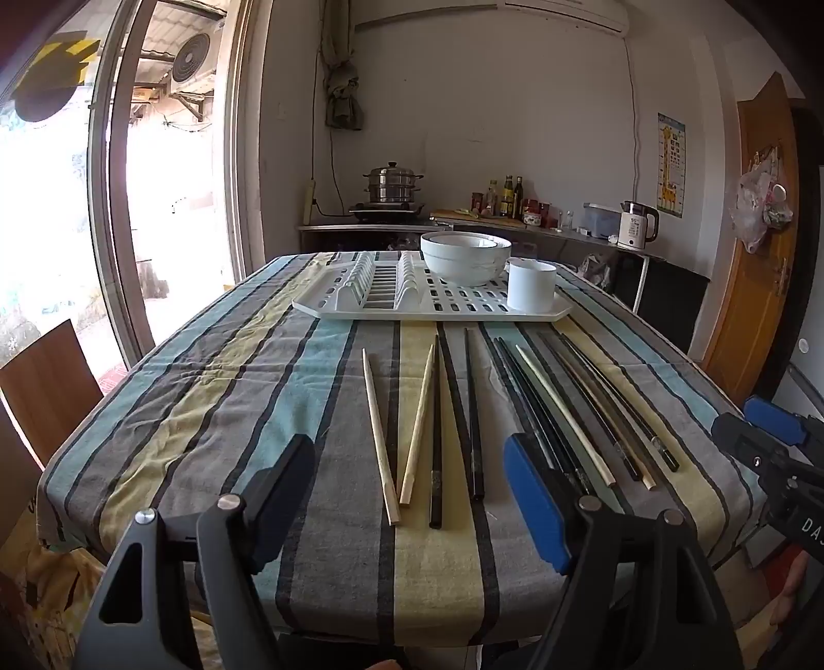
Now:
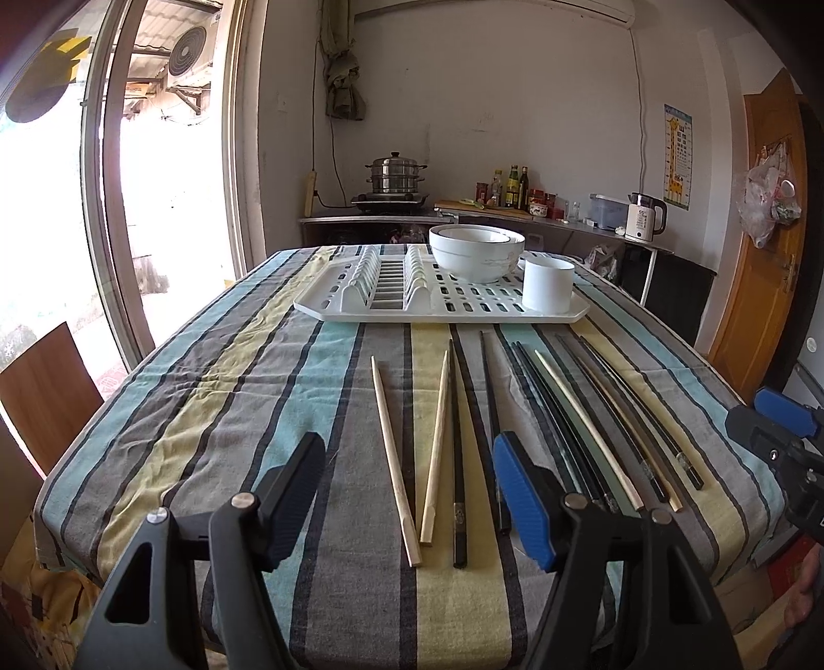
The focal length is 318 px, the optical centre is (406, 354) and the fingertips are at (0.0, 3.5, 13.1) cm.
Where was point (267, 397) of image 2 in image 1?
[266, 382]
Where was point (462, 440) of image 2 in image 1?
[441, 419]
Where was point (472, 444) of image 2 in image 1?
[451, 423]
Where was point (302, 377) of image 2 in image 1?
[298, 366]
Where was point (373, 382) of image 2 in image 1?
[363, 371]
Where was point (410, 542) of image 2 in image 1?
[390, 504]
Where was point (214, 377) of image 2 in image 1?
[217, 366]
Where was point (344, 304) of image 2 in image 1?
[339, 304]
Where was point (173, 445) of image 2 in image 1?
[178, 423]
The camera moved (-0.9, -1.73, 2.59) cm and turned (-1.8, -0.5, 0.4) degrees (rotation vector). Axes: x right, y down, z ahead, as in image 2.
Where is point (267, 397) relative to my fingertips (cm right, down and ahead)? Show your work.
In image 1: (266, 382)
Lens distortion: small
With the camera's turn undone = (266, 382) rotated by (1.8, 0.5, -0.4) degrees = (270, 373)
Parallax in y = 373 - 397 = -24 px
Pixels from centre = 373 - 354 = 19 px
Depth = (focal length * move down - pixels from centre * move ahead) / parallax = (318 * (-1.73) - 19 * 2.59) / (-24) = (-550.14 - 49.21) / (-24) = -599.35 / (-24) = 25.0 cm
Right of the camera ≈ -11.9 cm
Down from the camera ≈ 3.6 cm
Offset = (right, down, depth) - fingertips = (-11.9, 3.6, 25.0) - (0.0, 3.5, 13.1) = (-11.9, 0.1, 11.9) cm
Is that point where the fingertips would close? no
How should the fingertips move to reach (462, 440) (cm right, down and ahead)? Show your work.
In image 1: (441, 419)
Lens distortion: small
With the camera's turn undone = (441, 419) rotated by (1.8, 0.5, -0.4) degrees = (444, 408)
Parallax in y = 408 - 440 = -32 px
Pixels from centre = 408 - 354 = 54 px
Depth = (focal length * move down - pixels from centre * move ahead) / parallax = (318 * (-1.73) - 54 * 2.59) / (-32) = (-550.14 - 139.86) / (-32) = -690 / (-32) = 21.6 cm
Right of the camera ≈ 3.9 cm
Down from the camera ≈ 6.1 cm
Offset = (right, down, depth) - fingertips = (3.9, 6.1, 21.6) - (0.0, 3.5, 13.1) = (3.9, 2.6, 8.5) cm
Is that point where the fingertips would close? no
